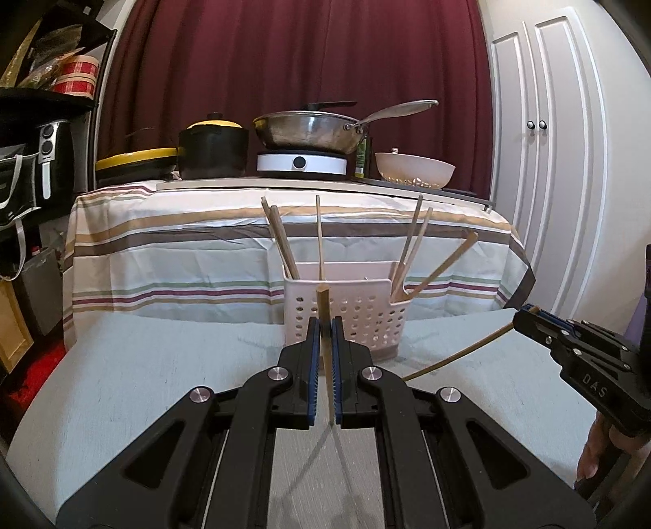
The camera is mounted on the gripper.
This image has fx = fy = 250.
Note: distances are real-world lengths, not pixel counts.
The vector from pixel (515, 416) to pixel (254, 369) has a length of 39.7 centimeters.
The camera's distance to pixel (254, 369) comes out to 33.2 centimeters.
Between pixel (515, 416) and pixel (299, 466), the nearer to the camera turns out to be pixel (299, 466).
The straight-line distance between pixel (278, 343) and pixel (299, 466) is 21.9 centimeters.
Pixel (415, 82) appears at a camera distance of 84.0 centimeters.
